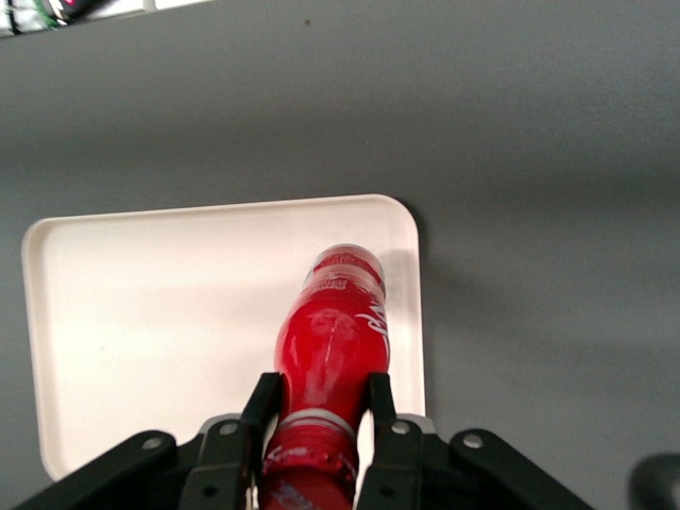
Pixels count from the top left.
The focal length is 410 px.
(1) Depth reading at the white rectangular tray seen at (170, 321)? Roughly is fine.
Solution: The z-distance from the camera to the white rectangular tray seen at (170, 321) is 15 in.
